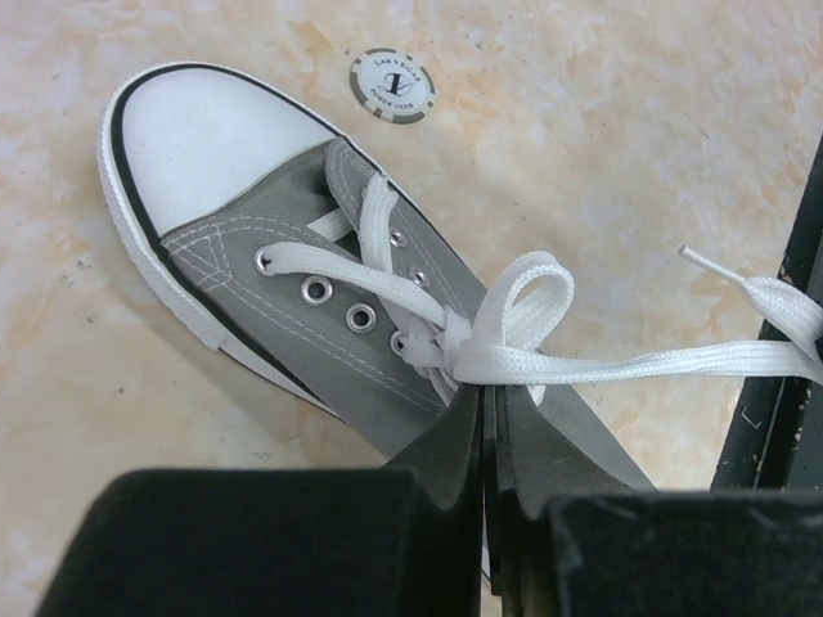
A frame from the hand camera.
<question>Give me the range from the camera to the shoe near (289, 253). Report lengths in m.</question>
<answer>0.160</answer>
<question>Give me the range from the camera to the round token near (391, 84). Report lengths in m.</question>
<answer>0.259</answer>
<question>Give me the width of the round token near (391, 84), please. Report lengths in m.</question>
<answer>0.039</answer>
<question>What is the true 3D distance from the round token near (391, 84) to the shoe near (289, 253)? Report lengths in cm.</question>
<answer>13.3</answer>
